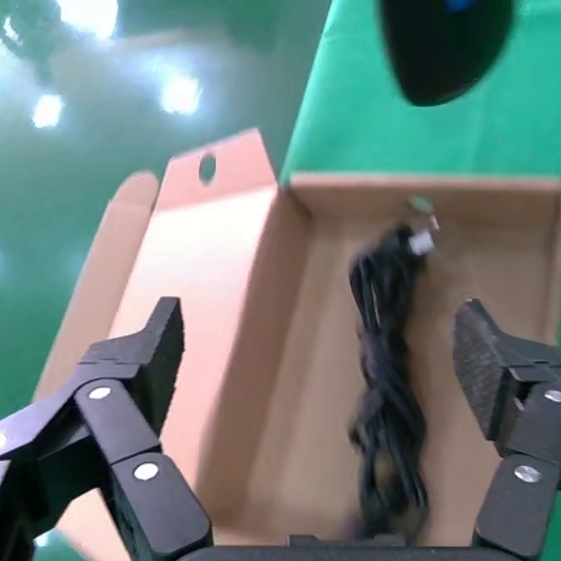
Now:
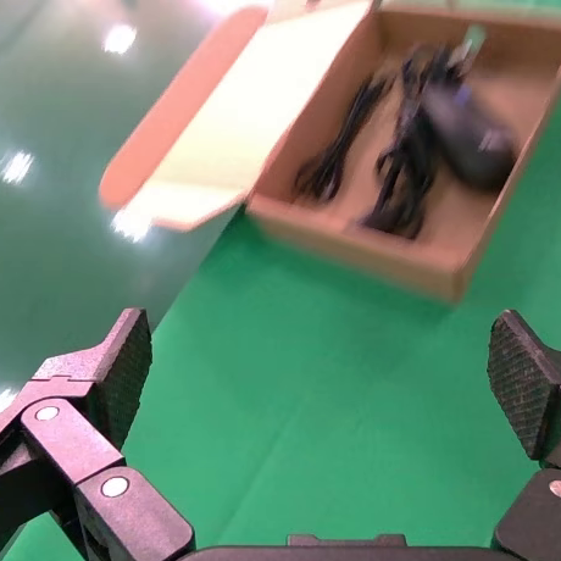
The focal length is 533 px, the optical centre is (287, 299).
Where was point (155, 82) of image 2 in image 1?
[50, 295]
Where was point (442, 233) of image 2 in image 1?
[457, 515]
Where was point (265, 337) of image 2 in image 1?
out of view
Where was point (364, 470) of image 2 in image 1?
out of view
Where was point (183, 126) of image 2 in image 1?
hidden
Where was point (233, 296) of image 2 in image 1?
out of view
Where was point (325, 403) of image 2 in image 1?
out of view
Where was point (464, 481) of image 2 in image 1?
out of view
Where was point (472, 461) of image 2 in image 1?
out of view
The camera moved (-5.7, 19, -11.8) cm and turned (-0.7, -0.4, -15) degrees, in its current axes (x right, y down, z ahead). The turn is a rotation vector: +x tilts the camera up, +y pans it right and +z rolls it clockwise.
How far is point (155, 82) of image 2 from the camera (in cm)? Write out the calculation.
In image 1: (50, 295)
Lens distortion: small
Without the rotation = (50, 295) rotated by (0.7, 0.4, 15) degrees = (64, 228)
Parallax in y = 228 − 82 = 146 px
Pixels from centre = 228 − 299 = -71 px
Depth = (focal length × move down − pixels from centre × move ahead) ÷ parallax = (533 × 19 − (-71) × (-11.8)) ÷ 146 = (10127 − 837.8) ÷ 146 = 9289.2 ÷ 146 = 63.6 cm
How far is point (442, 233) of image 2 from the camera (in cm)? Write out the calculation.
In image 1: (457, 515)
Lens distortion: small
Without the rotation = (457, 515) rotated by (0.7, 0.4, 15) degrees = (399, 545)
Parallax in y = 545 − 233 = 312 px
Pixels from centre = 545 − 299 = 246 px
Depth = (focal length × move down − pixels from centre × move ahead) ÷ parallax = (533 × 19 − 246 × (-11.8)) ÷ 312 = (10127 − (-2902.8)) ÷ 312 = 13029.8 ÷ 312 = 41.8 cm
